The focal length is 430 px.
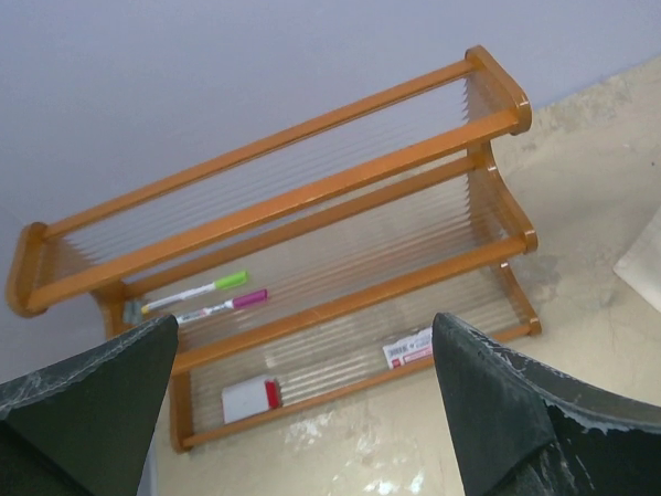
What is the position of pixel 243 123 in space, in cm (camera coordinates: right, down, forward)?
(-12.1, -17.3, 59.7)

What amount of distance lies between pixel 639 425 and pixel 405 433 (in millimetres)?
514

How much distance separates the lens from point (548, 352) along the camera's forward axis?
1.728 ft

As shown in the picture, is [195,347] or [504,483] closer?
[504,483]

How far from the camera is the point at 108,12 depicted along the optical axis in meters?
0.450

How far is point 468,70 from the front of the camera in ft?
1.328

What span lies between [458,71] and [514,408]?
0.388 meters

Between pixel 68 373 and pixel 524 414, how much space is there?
93 mm

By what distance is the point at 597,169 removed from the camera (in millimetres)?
647

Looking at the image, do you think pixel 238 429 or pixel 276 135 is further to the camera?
pixel 238 429

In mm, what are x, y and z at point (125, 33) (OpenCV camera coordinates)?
(-228, -237, 470)

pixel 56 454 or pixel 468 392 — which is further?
pixel 468 392

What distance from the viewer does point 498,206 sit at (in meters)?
0.478

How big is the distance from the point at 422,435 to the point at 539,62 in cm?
58.5

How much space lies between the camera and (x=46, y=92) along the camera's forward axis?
488 millimetres

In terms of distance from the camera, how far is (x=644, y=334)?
0.509m

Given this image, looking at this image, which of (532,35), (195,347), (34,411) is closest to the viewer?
(34,411)

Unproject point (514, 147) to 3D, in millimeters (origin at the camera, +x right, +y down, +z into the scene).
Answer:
(306, -167, 713)

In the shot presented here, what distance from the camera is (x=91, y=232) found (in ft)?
1.474

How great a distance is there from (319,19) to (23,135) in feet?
1.273

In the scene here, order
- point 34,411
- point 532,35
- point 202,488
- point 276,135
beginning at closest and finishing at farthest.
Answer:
point 34,411 < point 276,135 < point 202,488 < point 532,35

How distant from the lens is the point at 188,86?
536 mm

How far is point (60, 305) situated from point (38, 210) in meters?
0.140
